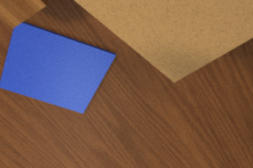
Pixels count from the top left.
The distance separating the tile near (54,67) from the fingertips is 19 centimetres.
